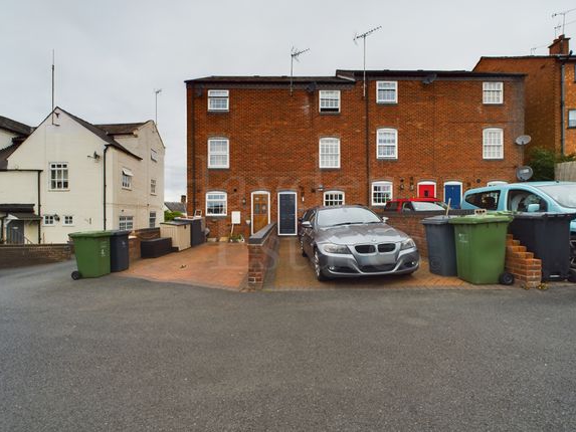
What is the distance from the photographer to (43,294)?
5.82m

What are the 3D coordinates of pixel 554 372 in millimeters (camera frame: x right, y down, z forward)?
(2259, 1325, 2496)

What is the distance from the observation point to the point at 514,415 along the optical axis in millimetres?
1972

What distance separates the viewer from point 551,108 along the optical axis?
19.7 meters

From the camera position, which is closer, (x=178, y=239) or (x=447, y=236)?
(x=447, y=236)

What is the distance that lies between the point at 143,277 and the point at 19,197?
19.0m

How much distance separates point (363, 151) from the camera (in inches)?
644

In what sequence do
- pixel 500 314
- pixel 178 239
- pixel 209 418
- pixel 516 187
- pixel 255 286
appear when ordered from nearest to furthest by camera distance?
pixel 209 418, pixel 500 314, pixel 255 286, pixel 516 187, pixel 178 239

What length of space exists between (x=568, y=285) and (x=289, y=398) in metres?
5.54

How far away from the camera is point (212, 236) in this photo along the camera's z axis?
15896 mm

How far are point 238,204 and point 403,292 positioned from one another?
12.2 meters

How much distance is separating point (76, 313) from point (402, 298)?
5.01 meters

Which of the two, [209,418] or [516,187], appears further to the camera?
[516,187]

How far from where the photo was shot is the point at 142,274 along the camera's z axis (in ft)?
23.8

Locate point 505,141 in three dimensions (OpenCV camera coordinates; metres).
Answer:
(12.12, -4.18, 16.45)

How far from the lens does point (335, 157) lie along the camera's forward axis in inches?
646

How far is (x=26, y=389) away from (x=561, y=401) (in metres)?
4.12

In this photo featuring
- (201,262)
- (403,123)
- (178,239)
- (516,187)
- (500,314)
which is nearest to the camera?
(500,314)

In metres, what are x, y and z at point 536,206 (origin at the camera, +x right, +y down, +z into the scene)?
(4.95, -0.19, 5.88)

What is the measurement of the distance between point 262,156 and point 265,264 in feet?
35.0

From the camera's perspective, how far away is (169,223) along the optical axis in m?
11.2

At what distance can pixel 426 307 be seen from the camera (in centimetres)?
424

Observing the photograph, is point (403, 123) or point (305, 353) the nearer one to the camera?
point (305, 353)
